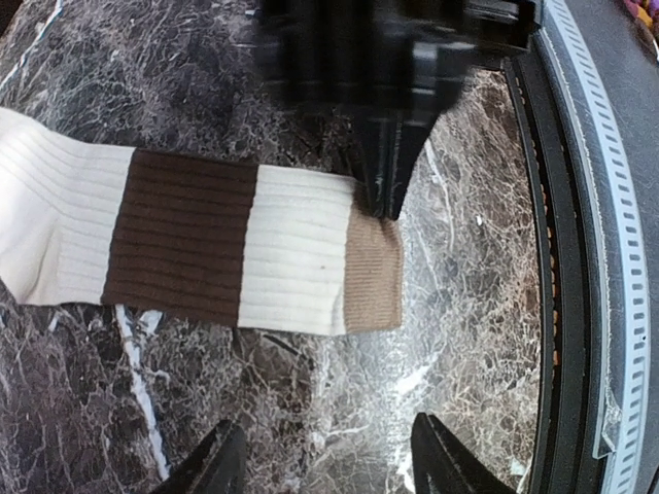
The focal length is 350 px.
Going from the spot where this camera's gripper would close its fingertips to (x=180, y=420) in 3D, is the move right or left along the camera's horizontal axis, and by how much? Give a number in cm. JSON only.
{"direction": "left", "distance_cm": 6.5}

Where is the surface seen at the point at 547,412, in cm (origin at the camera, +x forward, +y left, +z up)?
(16.2, -13.3, -9.6)

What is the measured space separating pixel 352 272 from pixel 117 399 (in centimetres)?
12.6

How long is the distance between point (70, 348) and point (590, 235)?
0.309 m

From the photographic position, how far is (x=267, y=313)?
5.99 inches

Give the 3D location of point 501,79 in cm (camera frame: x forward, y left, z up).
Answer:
(20.4, -12.5, 11.7)

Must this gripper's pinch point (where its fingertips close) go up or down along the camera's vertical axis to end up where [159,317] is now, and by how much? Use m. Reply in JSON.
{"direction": "up", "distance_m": 0.023}

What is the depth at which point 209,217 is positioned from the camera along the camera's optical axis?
155 mm

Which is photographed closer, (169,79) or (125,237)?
(125,237)

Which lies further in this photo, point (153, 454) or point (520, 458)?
point (520, 458)

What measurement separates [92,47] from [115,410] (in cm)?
20.9

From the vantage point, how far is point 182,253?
0.150 m

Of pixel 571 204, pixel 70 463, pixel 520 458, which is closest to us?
pixel 70 463

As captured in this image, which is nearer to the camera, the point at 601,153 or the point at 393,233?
the point at 393,233

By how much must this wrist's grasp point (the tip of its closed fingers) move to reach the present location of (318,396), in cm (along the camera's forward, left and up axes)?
(5.6, 0.3, -1.2)

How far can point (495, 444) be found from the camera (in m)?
0.155

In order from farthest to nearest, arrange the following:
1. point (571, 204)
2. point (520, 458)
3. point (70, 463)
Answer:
point (571, 204), point (520, 458), point (70, 463)

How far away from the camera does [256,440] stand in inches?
5.52

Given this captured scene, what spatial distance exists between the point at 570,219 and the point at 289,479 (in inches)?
8.73

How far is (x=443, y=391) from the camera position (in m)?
0.157

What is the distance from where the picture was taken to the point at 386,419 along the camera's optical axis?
0.150 m

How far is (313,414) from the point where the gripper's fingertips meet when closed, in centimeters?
5.8

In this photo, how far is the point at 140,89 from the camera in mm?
164

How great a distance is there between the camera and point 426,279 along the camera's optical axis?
16.6 centimetres

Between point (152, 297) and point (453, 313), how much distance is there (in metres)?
0.143

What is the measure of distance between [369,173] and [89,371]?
15.6cm

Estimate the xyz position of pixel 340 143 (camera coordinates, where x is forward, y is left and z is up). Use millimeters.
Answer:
(174, -10, 53)
